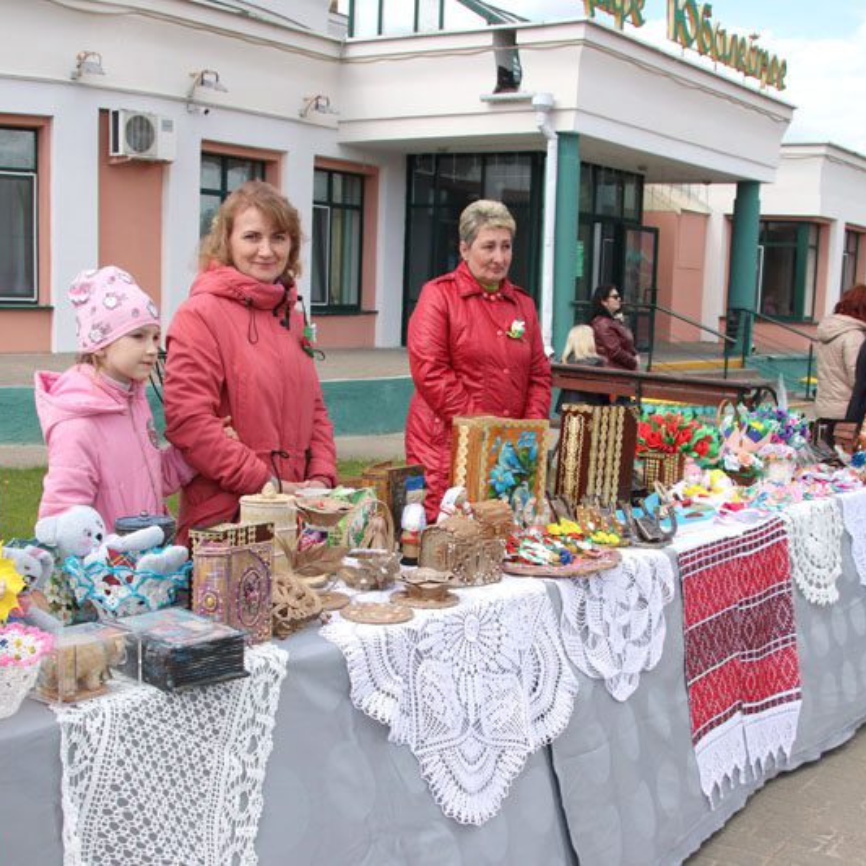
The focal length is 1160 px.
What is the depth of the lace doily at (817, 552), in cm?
402.7
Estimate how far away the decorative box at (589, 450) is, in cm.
344.1
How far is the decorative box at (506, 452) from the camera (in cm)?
311.9
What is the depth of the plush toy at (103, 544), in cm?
223.0
